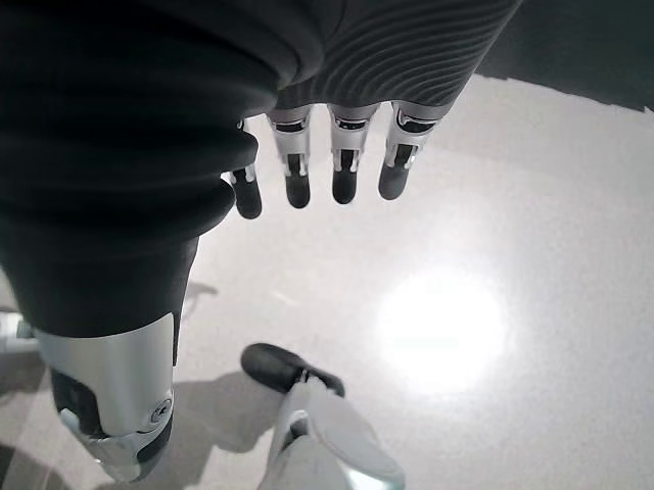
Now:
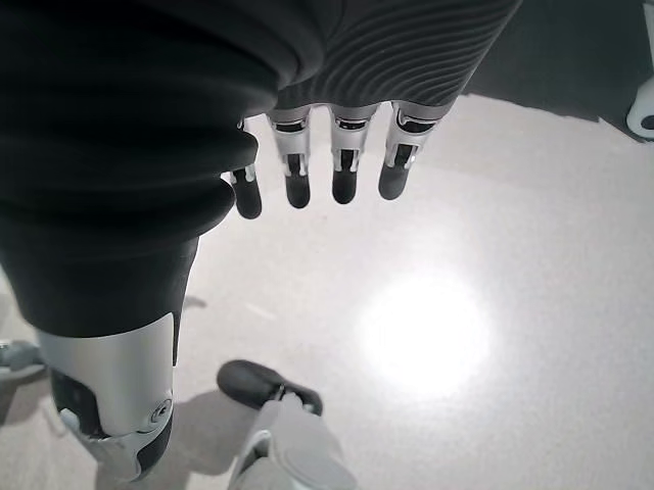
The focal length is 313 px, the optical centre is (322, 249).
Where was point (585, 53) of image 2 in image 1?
[632, 38]
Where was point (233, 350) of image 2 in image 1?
[256, 333]
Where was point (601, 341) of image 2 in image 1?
[636, 341]
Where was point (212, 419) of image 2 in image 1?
[235, 398]
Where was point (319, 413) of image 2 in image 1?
[343, 398]
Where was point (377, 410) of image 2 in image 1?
[399, 399]
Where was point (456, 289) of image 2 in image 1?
[485, 281]
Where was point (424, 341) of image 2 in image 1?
[450, 333]
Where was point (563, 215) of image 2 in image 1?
[602, 209]
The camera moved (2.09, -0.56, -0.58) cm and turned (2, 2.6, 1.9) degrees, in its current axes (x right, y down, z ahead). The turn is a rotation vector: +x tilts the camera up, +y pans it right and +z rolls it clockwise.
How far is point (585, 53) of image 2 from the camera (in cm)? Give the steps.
In image 1: (632, 38)
Lens distortion: too large to triangulate
Depth by eye: about 69.3 cm
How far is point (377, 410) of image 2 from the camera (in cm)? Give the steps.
In image 1: (399, 399)
Lens distortion: small
With the camera's turn undone = (399, 399) rotated by (-2, -2.6, -1.9) degrees = (390, 409)
Parallax in x = 390 - 377 = 13 px
Pixels from centre = 390 - 322 = 68 px
Depth = (focal length * move right - pixels from centre * move ahead) / parallax = (313 * 2.09 - 68 * (-0.58)) / 13 = (654.17 - (-39.44)) / 13 = 693.61 / 13 = 53.4 cm
